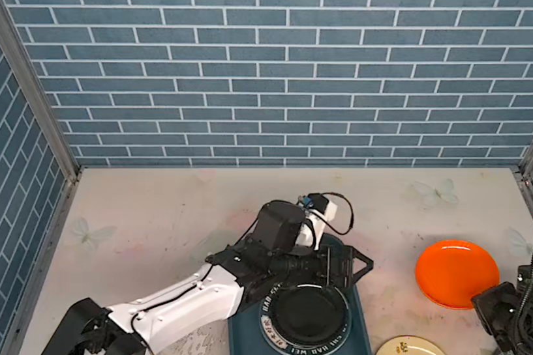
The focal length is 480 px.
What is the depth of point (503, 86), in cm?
110.2
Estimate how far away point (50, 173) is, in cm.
120.3
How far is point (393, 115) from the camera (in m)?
1.153
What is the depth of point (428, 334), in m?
0.950
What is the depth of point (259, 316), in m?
0.937
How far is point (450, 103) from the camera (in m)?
1.129
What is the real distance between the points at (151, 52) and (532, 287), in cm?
85.2
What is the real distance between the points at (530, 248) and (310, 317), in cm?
55.2
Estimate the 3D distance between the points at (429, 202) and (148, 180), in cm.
71.7
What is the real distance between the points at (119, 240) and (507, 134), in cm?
98.2
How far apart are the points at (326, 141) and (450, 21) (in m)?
0.396
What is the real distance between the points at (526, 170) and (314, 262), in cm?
80.9
